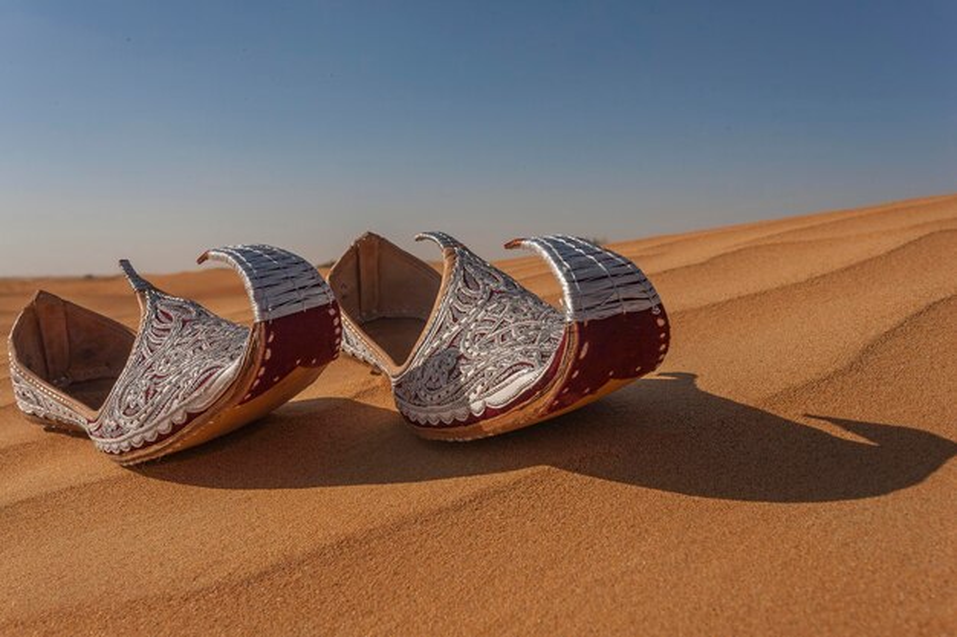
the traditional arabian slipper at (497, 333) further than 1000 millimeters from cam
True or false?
false

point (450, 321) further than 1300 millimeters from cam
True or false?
false

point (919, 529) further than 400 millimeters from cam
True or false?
true

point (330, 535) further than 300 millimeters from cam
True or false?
true

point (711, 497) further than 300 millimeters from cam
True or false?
true

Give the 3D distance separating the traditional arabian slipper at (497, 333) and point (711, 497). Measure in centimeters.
19.4

